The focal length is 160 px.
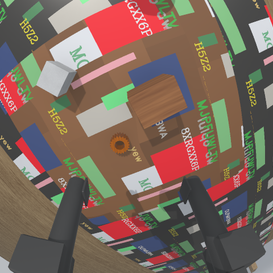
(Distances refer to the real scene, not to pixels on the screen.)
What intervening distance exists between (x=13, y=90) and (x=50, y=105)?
0.221 feet

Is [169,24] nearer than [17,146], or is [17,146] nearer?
[169,24]

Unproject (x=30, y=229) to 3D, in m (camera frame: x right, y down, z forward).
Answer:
(-1.235, 1.111, 1.366)

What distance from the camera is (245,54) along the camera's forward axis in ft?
0.580

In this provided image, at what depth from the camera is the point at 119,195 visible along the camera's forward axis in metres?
0.263

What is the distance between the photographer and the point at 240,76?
191 mm

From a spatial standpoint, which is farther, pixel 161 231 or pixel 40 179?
pixel 161 231

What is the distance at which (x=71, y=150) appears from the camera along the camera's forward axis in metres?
0.221

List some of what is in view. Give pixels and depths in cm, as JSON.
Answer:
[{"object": "block", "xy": [156, 99], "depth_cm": 15.1}, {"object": "gear", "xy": [119, 147], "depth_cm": 21.6}]

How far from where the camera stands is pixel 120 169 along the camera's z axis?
0.240 metres

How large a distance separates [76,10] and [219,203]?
424 millimetres

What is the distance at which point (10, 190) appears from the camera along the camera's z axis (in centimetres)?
109.7

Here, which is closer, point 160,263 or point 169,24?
point 169,24

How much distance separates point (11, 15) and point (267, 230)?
996 mm

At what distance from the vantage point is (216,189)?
0.278 metres

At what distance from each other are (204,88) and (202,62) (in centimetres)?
3.5

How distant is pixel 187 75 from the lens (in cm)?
18.8

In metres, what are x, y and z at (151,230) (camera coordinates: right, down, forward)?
(0.037, 0.210, 0.317)
